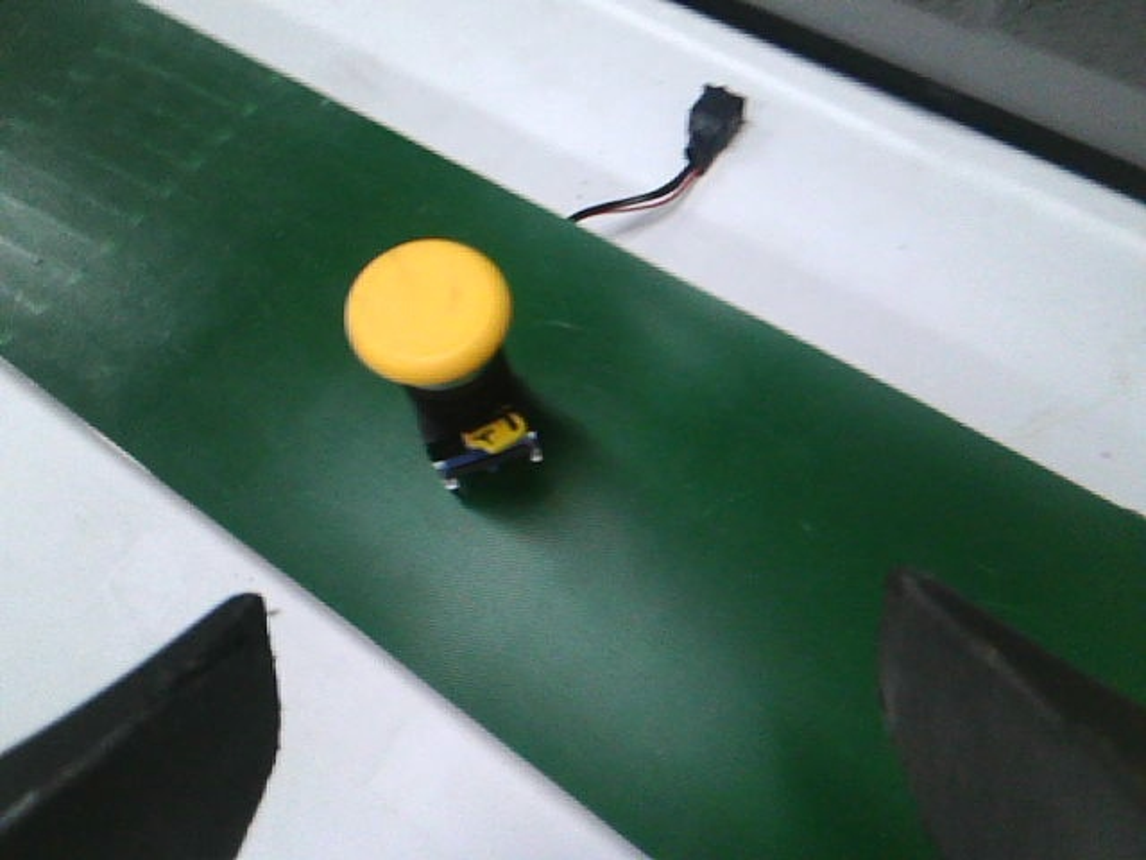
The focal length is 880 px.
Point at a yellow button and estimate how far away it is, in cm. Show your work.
Location: (427, 305)
Opposite edges: (346, 312), (509, 312)
Span in the image = 509 - 346 = 163 px
Actual span ≈ 3.6 cm
Depth = focal length * actual span / span in the image = 880 * 3.6 / 163 = 19.4 cm
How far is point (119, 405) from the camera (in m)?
0.277
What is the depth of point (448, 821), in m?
0.285
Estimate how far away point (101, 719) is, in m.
0.084
